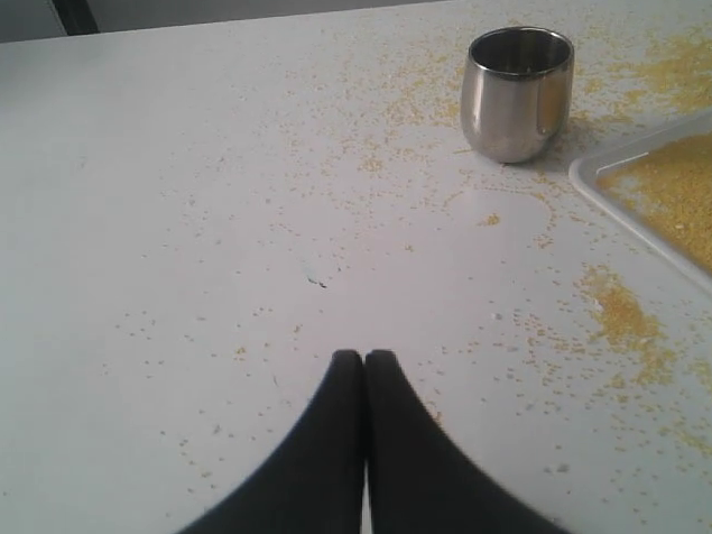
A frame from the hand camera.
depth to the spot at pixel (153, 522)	10 in
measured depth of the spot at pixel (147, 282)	14 in
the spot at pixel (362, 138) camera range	17 in
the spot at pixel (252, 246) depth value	14 in
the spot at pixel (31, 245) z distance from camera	15 in
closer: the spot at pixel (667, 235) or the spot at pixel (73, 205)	the spot at pixel (667, 235)
